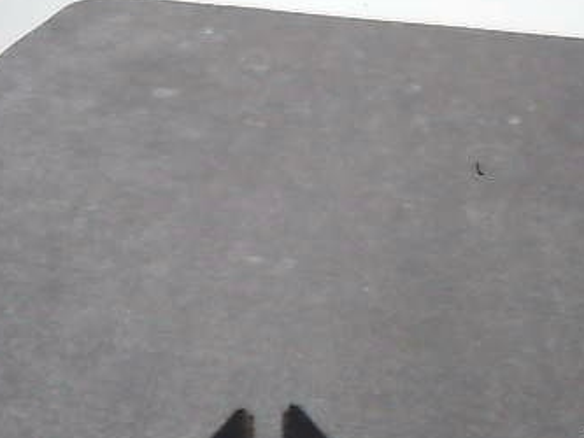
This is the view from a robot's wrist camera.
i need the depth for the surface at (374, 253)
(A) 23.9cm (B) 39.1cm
(B)
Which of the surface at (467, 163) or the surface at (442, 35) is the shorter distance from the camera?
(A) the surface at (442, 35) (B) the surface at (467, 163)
(B)
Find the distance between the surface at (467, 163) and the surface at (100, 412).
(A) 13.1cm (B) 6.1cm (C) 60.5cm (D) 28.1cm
(D)
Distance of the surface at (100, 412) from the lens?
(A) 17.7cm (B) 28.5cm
(B)
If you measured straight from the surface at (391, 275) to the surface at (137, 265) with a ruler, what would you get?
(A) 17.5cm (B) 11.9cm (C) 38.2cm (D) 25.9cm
(B)
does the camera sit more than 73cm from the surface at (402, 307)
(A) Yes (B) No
(B)
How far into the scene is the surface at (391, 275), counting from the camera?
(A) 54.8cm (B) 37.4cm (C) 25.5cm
(B)
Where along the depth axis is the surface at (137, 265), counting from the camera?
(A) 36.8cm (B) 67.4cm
(A)
